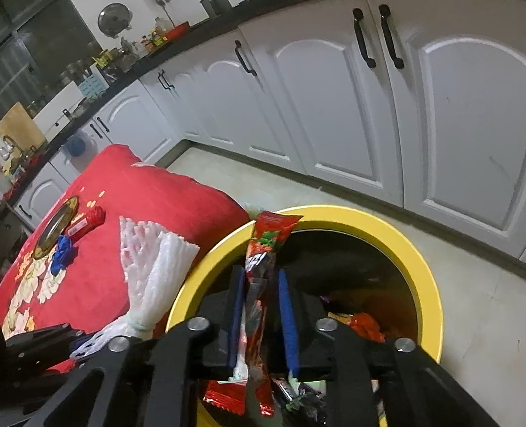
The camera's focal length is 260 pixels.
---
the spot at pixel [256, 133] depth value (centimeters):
101.1
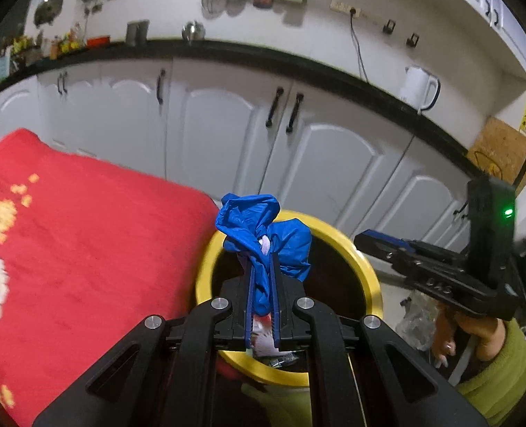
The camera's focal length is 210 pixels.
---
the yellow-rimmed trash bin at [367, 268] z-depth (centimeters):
31.3
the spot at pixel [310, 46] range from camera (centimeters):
81.6
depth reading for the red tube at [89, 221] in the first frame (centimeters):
37.6
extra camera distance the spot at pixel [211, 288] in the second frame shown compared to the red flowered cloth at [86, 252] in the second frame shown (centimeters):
9.0
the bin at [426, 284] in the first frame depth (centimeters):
17.5
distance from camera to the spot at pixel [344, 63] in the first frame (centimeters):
46.5
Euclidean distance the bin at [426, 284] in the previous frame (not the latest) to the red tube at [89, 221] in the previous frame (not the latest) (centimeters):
48.4
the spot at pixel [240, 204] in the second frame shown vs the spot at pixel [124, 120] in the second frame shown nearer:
spot at pixel [240, 204] in the second frame shown
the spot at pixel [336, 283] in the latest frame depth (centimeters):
36.6
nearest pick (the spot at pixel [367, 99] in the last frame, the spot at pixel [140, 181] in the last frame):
spot at pixel [140, 181] in the last frame
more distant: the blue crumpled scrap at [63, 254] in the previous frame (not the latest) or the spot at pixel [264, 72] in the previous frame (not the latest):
spot at pixel [264, 72] in the previous frame (not the latest)
